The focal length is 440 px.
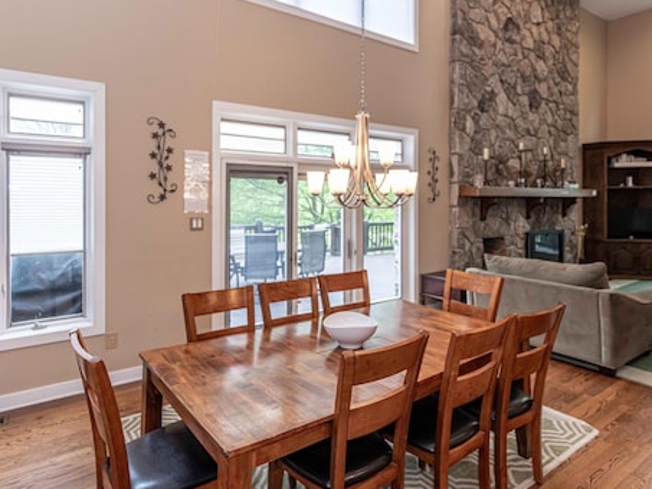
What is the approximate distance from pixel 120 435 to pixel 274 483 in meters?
0.80

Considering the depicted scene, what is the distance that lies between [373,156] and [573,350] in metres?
2.87

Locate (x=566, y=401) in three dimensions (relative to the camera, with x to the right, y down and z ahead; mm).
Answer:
(1824, 1204, 3460)

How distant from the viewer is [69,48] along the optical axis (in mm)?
3170

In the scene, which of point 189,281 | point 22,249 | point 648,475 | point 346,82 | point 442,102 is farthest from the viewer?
point 442,102

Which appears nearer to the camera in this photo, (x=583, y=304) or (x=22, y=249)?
(x=22, y=249)

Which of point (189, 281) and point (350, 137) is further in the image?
point (350, 137)

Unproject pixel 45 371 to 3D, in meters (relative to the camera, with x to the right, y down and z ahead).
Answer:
(-2.14, 0.97, 3.19)

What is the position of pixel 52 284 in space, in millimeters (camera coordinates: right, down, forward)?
(-2179, 315, 3327)

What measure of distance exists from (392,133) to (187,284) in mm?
3103

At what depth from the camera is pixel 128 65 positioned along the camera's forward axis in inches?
135

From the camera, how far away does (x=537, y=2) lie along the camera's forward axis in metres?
7.36

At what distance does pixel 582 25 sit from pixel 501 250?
17.1 feet

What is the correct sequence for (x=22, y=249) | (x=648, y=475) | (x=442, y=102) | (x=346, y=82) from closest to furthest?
(x=648, y=475) < (x=22, y=249) < (x=346, y=82) < (x=442, y=102)

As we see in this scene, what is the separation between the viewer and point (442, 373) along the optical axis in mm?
1926

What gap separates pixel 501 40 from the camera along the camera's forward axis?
6.70 metres

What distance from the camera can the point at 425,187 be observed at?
5.79 meters

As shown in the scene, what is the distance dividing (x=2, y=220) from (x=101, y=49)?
4.96ft

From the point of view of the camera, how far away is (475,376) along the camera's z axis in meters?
1.91

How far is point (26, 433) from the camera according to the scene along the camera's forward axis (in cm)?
274

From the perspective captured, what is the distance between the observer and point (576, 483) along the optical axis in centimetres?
246

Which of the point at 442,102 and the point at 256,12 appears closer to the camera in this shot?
the point at 256,12

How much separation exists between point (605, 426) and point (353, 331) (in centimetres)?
212
